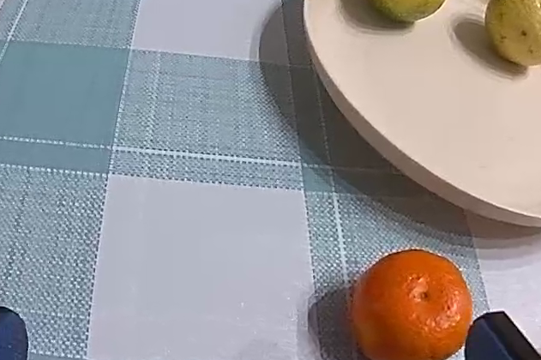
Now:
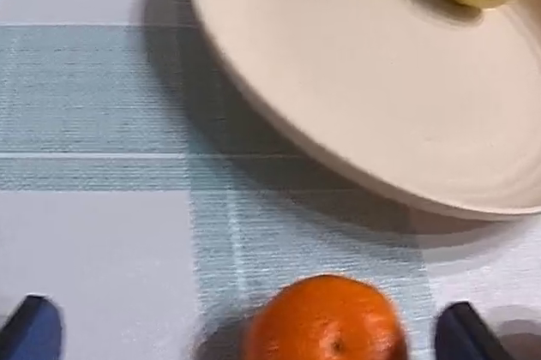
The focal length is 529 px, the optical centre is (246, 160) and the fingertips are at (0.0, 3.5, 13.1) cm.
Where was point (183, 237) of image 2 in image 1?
[298, 225]
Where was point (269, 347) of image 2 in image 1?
[372, 295]
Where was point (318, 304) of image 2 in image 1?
[409, 265]
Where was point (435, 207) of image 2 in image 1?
[491, 211]
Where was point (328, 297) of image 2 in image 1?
[416, 260]
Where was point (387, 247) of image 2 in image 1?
[449, 244]
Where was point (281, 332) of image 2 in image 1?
[381, 284]
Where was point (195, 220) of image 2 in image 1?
[308, 213]
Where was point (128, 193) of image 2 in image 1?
[255, 189]
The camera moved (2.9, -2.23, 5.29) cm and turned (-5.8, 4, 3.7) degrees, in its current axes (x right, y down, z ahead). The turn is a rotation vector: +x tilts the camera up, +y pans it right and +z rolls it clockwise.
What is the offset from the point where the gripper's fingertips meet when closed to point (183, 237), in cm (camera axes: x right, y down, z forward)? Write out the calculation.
Same point in image 1: (298, 225)
Lens distortion: small
Without the rotation = (298, 225) rotated by (5.8, -4, -3.7) degrees = (263, 169)
Disparity in x = 263 - 183 = 80 px
Pixels from centre = 263 - 246 = 17 px
Depth = (focal length * move right - pixels from centre * move ahead) / disparity = (529 * 2.9 - 17 * 5.29) / 80 = (1534.1 - 89.93) / 80 = 1444.17 / 80 = 18.1 cm
Right of the camera = (x - centre x) * depth / focal length = (183 - 246) * 18.1 / 529 = -2.2 cm
Down from the camera = (y - centre y) * depth / focal length = (237 - 160) * 18.1 / 529 = 2.6 cm
Offset = (right, down, depth) - fingertips = (-2.2, 2.6, 18.1) - (0.0, 3.5, 13.1) = (-2.2, -0.9, 5.0) cm
If I closed now, would that point be between the fingertips? no
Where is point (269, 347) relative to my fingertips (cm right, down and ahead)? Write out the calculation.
Same point in image 1: (372, 295)
Lens distortion: small
Without the rotation = (372, 295) rotated by (5.8, -4, -3.7) degrees = (338, 231)
Disparity in y = 231 - 347 = -116 px
Pixels from centre = 231 - 160 = 71 px
Depth = (focal length * move down - pixels from centre * move ahead) / disparity = (529 * (-2.23) - 71 * 5.29) / (-116) = (-1179.67 - 375.59) / (-116) = -1555.26 / (-116) = 13.4 cm
Right of the camera ≈ 0.6 cm
Down from the camera ≈ 5.0 cm
Offset = (right, down, depth) - fingertips = (0.6, 5.0, 13.4) - (0.0, 3.5, 13.1) = (0.6, 1.5, 0.3) cm
If I closed now, would that point be between the fingertips? maybe
